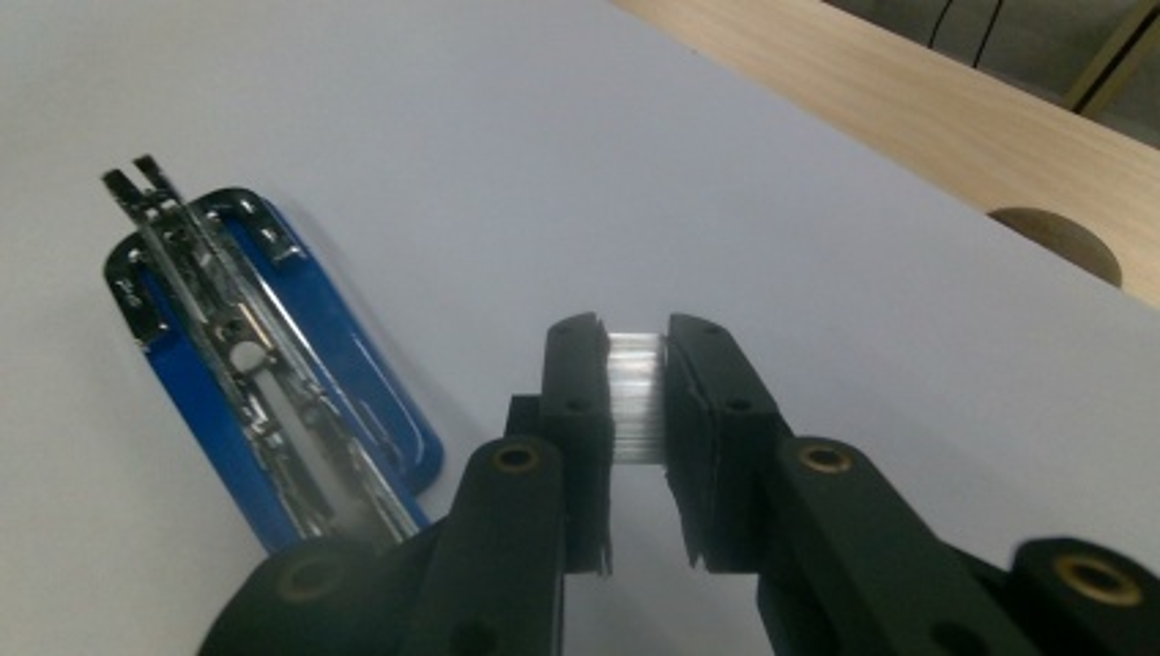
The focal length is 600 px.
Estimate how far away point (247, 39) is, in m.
0.28
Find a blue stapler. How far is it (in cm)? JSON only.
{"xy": [305, 416], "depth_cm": 13.9}
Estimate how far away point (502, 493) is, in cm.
6.5
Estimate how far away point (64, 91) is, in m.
0.27
